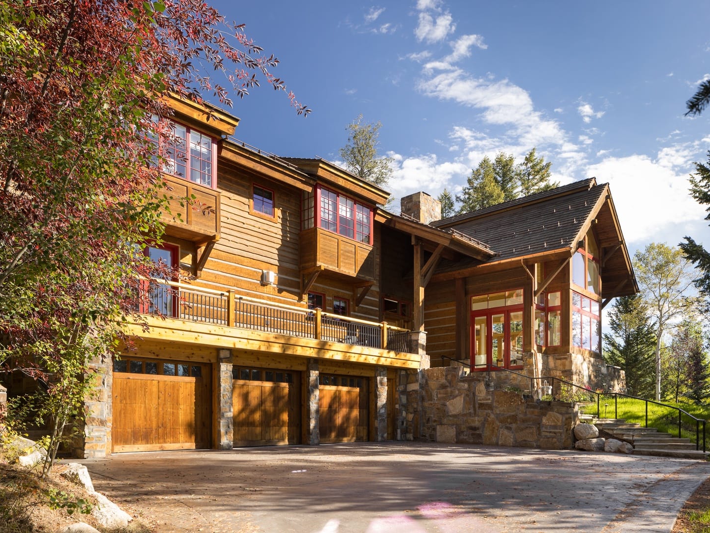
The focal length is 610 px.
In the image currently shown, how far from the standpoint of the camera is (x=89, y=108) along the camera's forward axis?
16.1 ft

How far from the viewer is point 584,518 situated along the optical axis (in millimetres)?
6420

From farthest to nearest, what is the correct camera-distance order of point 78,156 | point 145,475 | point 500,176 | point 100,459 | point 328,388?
1. point 500,176
2. point 328,388
3. point 100,459
4. point 145,475
5. point 78,156

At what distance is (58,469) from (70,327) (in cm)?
169

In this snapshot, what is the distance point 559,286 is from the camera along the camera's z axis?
2022cm

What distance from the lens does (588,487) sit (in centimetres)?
852

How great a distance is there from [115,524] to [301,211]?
1371 centimetres

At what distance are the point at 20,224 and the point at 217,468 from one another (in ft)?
19.4

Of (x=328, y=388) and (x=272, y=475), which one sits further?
(x=328, y=388)

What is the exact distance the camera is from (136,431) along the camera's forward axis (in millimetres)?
12688

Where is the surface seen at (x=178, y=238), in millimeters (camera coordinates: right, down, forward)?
(-4323, -683, 14832)

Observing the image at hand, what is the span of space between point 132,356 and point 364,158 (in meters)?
28.6

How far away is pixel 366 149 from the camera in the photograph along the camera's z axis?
39.6 meters

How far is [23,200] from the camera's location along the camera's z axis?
5.34 m

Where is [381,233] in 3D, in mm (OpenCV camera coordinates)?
(937, -1182, 21593)

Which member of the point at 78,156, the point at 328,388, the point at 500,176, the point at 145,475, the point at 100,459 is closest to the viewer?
the point at 78,156

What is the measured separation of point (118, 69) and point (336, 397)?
43.9ft

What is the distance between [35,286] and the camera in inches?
202

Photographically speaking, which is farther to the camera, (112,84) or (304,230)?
(304,230)

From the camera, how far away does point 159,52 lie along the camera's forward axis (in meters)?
6.07

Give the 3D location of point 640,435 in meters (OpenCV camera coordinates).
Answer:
(7.12, 4.21, 15.23)

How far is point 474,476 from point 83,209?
7041 mm

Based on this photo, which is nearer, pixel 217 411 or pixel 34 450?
pixel 34 450
